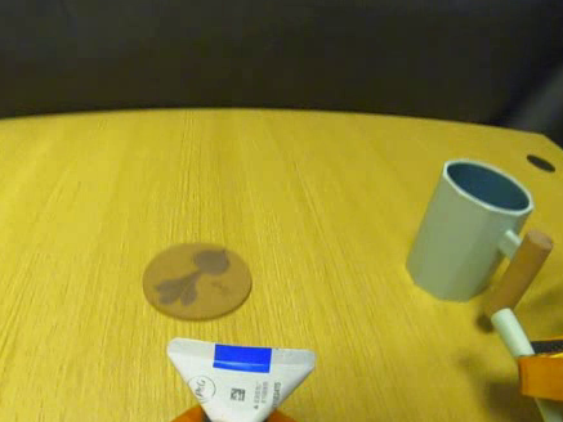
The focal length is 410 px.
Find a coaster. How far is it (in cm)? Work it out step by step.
Location: (196, 281)
Opposite edges: (142, 281), (251, 281)
Apparent span = 251 - 142 = 109 px
Real span: about 8.1 cm
Distance from the camera = focal length * real span / apparent span = 410 * 8.1 / 109 = 30.5 cm
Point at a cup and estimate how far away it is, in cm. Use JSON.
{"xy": [464, 230], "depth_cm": 25.8}
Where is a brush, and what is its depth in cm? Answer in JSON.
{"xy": [552, 413], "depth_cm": 15.4}
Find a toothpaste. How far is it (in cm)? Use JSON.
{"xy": [242, 385], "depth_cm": 12.8}
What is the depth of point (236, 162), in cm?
46.1
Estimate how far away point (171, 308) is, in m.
0.28
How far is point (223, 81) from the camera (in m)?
0.55
